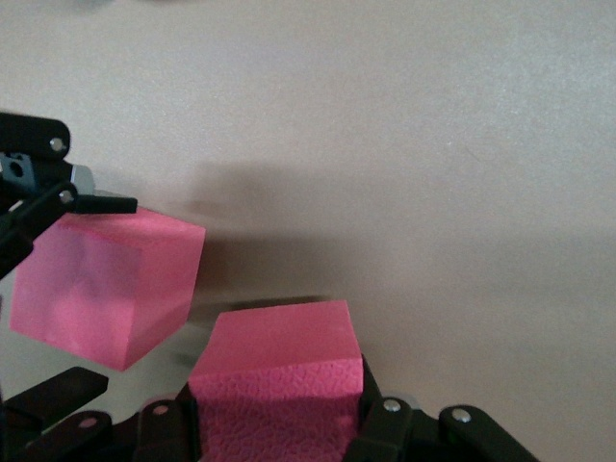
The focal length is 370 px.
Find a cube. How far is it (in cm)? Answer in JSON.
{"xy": [279, 385], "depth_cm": 12.3}
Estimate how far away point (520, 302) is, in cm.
18.8
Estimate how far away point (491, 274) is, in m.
0.188
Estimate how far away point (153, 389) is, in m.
0.232
